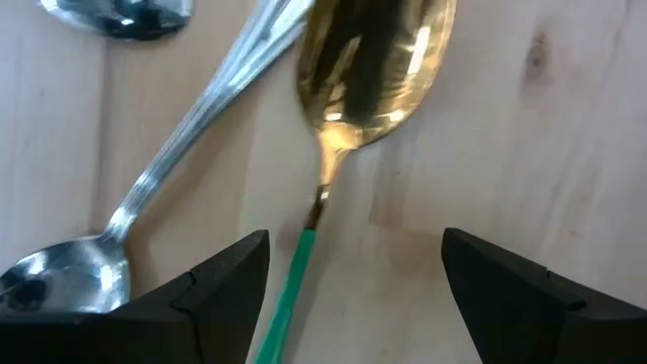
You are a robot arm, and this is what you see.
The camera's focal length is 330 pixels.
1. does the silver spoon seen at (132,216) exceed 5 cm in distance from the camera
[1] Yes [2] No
[1] Yes
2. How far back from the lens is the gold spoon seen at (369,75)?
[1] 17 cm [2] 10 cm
[2] 10 cm
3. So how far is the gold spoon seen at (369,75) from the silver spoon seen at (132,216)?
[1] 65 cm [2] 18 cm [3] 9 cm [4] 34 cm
[3] 9 cm
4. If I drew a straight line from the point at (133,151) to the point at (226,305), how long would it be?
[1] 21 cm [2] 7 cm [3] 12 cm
[2] 7 cm
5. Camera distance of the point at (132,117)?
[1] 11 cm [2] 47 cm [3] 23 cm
[1] 11 cm
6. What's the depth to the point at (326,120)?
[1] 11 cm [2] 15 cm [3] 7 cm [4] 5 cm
[1] 11 cm
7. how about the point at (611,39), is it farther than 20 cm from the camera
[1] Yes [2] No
[2] No
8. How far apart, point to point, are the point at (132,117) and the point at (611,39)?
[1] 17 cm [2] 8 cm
[1] 17 cm
